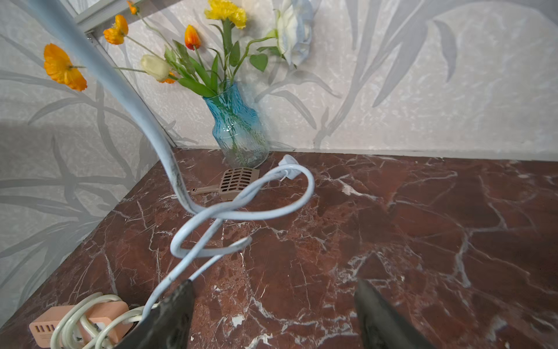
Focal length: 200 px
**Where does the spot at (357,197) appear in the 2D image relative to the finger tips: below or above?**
In the 2D image, the spot at (357,197) is above the finger tips.

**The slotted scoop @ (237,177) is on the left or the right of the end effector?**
For the slotted scoop @ (237,177), it's left.

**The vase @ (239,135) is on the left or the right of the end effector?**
For the vase @ (239,135), it's left.

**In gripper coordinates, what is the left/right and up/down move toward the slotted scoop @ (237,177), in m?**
Shift 0.094m to the left and 0.138m down.

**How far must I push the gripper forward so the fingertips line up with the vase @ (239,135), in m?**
I'd say 0.400m.

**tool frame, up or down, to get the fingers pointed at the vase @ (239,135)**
You'd move down.

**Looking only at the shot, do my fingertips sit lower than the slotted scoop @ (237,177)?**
Yes.

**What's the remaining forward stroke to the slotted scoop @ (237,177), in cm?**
38.0cm along the approach axis.

